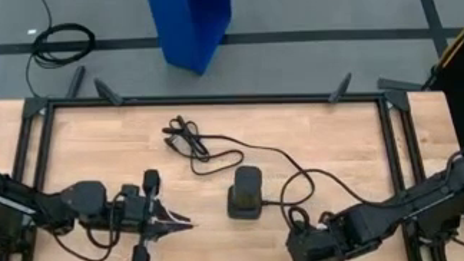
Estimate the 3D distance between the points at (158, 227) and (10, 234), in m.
0.299
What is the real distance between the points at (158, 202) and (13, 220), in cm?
29.8
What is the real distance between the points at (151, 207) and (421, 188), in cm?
47.6
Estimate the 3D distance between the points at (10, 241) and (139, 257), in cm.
29.7
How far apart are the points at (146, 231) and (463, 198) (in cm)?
57.3
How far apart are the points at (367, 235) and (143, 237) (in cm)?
40.0
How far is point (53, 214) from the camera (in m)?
0.829
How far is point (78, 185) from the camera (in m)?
0.795
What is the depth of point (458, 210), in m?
0.831
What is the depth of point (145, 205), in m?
0.871
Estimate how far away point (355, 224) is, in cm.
78.2
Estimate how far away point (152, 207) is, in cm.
87.4
